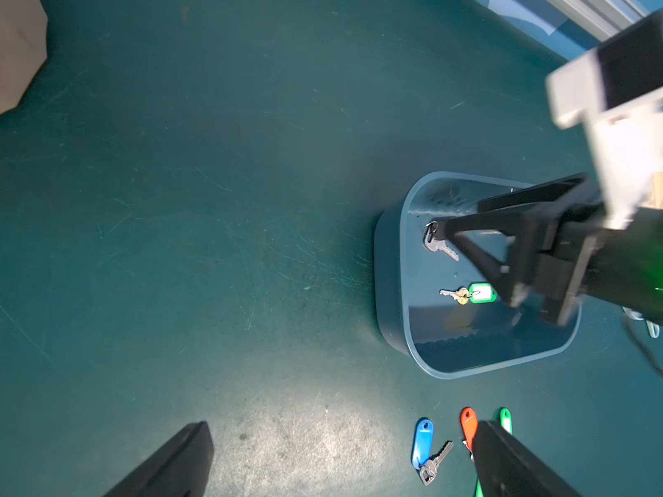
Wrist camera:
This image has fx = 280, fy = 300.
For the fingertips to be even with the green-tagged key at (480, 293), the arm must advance 22 cm.
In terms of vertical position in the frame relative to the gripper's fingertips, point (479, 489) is further down.
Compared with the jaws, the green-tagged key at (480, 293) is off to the right.
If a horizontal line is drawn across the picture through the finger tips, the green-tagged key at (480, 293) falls above it.
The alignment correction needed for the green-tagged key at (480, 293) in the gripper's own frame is 16 cm right and 9 cm down.
